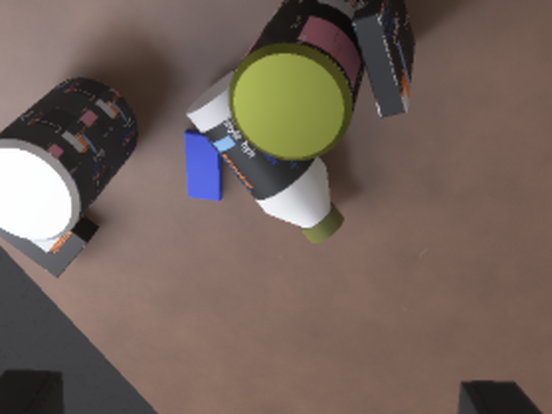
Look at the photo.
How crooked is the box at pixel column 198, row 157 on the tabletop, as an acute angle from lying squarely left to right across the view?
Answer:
89°.
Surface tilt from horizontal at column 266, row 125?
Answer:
0°.
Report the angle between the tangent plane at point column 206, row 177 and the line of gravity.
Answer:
90°.
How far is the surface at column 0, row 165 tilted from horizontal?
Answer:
0°.
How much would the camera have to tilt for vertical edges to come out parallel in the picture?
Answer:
56°.
